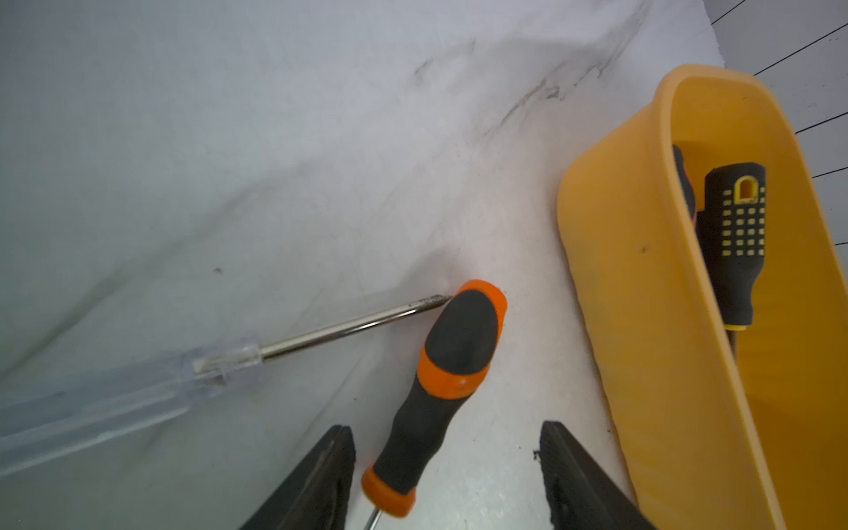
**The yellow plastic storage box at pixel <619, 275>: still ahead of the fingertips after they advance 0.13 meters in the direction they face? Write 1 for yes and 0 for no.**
0

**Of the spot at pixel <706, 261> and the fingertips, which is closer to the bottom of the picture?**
The fingertips are nearer the bottom of the picture than the spot at pixel <706, 261>.

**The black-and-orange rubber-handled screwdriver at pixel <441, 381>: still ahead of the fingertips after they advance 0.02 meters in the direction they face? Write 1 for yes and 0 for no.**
0

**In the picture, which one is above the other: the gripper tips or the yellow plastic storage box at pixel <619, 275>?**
In the picture, the yellow plastic storage box at pixel <619, 275> is above the gripper tips.

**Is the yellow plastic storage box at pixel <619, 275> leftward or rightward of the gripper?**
I'm going with right.

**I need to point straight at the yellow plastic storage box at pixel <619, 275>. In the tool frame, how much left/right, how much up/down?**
It's 0.081 meters right and 0.025 meters up.

